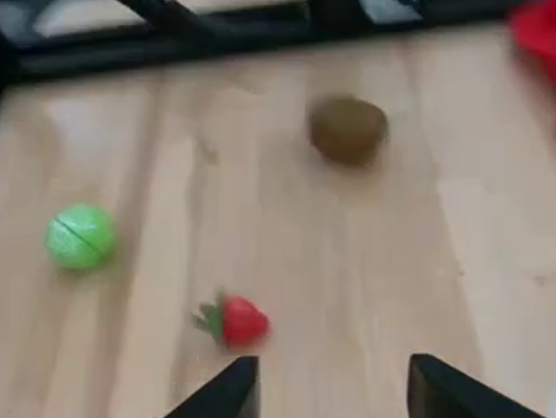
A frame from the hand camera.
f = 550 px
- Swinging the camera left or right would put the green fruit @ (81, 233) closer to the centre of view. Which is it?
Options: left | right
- left
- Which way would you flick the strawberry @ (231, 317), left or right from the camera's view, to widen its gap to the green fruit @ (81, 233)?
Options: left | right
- right
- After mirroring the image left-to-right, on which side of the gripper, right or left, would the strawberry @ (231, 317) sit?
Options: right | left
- right
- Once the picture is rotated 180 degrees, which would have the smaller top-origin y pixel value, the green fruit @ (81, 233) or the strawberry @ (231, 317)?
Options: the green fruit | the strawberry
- the strawberry
